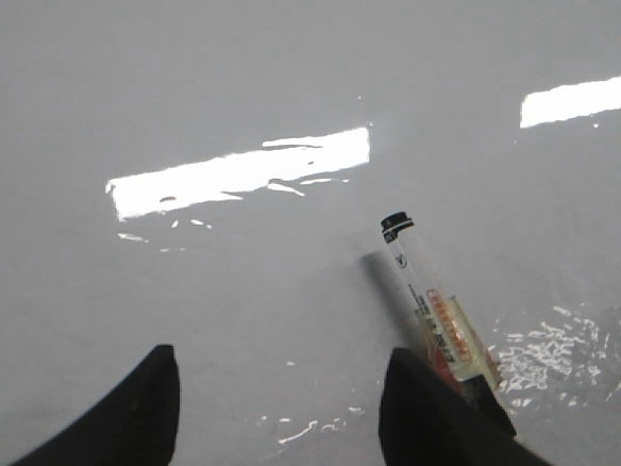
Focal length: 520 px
Input: How far does the hand need to go straight ahead to be even with the marker seen at x=424, y=303?
Output: About 11.2 cm
Input: left/right distance from the fingertips to the marker seen at x=424, y=303
Output: 6.7 cm right
